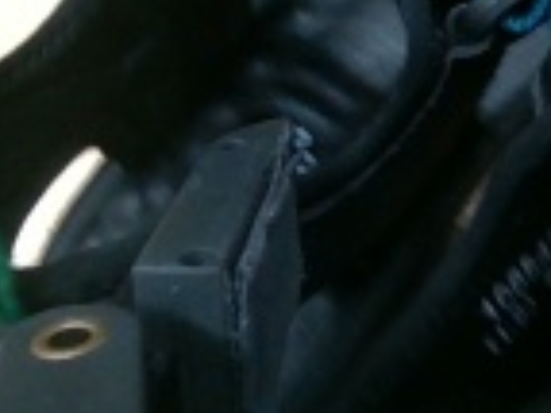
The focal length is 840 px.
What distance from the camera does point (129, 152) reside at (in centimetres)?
13.4

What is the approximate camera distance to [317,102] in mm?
137

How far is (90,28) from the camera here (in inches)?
4.95

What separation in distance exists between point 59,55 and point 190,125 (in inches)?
0.97

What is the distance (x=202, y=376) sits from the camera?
7.4 cm

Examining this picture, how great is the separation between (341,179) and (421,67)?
1.01 inches

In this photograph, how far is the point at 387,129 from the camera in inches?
4.12

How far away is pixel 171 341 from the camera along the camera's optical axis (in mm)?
74

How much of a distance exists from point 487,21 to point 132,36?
55 mm

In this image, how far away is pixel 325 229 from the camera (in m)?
0.106

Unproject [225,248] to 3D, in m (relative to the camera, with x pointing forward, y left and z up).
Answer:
(0.076, 0.004, -0.004)

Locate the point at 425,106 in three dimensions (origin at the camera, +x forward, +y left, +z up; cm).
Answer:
(11.7, -2.1, 1.4)

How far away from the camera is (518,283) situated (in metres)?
0.094

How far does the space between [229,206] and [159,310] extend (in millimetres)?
14

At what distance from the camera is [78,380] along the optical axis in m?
0.065

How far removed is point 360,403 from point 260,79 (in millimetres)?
57

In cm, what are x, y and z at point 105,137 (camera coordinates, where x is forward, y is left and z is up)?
(13.2, 2.5, 1.1)
